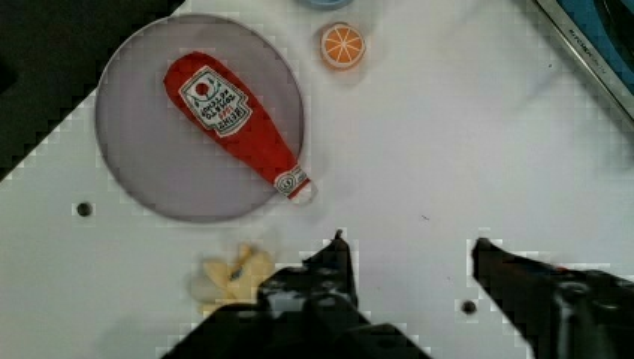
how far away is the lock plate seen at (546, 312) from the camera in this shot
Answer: No lock plate visible.
Give a pixel on the plate, and its distance along the optical axis in cm.
Answer: (141, 172), 53.7 cm
Compute the depth of the surface at (545, 240) in camera coordinates.
Answer: 54.6 cm.
Let me check the distance from the surface at (99, 202) to the surface at (455, 66).
Answer: 45.3 cm.
Point to the tabletop, then give the depth in cm.
Answer: (449, 150), 55.0 cm
